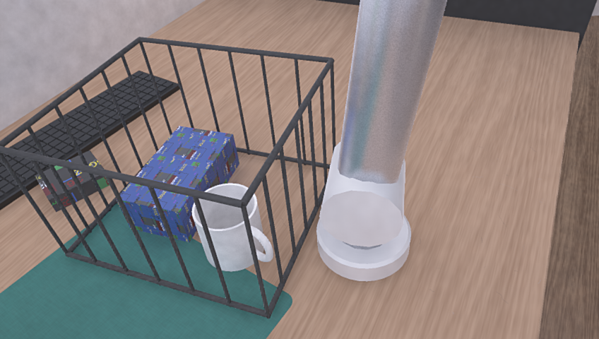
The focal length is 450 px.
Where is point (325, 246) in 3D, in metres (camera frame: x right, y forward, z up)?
(0.034, 0.576, -0.099)

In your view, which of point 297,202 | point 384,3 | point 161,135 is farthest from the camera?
point 161,135

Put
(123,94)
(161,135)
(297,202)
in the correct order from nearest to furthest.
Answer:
(297,202)
(161,135)
(123,94)

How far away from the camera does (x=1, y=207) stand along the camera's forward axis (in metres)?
0.721

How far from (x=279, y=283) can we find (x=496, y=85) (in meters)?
0.607

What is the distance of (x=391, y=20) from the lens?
1.198ft

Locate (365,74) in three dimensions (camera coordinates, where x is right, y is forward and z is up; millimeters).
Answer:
(60, 410, 87)

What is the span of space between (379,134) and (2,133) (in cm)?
80.1

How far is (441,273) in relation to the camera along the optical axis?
1.885 ft

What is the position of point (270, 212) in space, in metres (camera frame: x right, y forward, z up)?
(-0.031, 0.482, -0.046)

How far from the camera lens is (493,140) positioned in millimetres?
763

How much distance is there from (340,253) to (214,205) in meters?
0.186

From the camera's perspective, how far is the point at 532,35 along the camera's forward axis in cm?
102.6

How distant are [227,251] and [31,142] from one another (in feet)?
1.650

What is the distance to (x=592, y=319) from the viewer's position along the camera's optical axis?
1.472 meters

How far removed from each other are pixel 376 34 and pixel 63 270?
1.731 feet

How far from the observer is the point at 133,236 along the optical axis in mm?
659

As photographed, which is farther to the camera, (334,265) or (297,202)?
(297,202)

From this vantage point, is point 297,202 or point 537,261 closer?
point 537,261

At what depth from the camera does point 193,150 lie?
697 millimetres

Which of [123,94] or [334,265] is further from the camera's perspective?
[123,94]

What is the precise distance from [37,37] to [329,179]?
0.741 meters

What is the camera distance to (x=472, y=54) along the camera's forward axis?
0.984 meters
